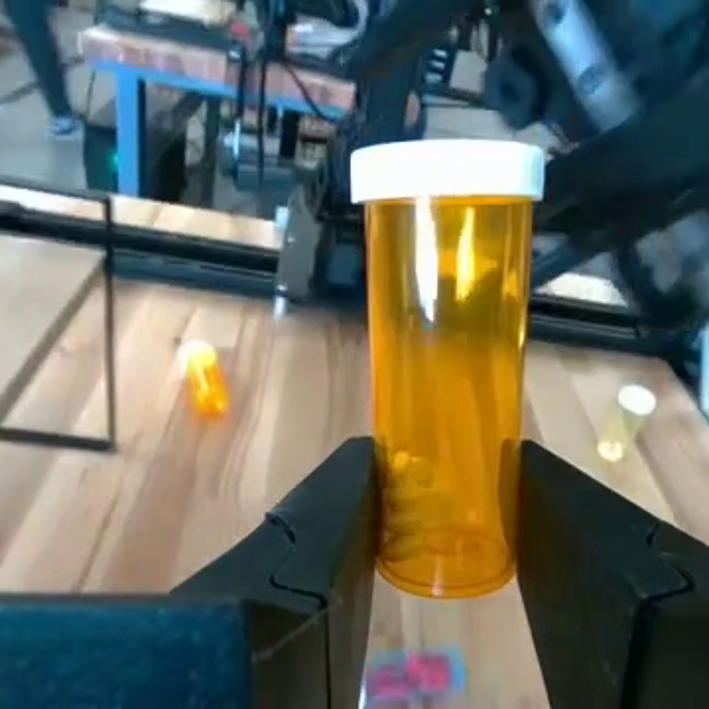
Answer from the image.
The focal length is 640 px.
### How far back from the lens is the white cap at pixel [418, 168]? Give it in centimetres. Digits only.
8.7

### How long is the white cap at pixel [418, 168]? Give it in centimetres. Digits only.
2.8

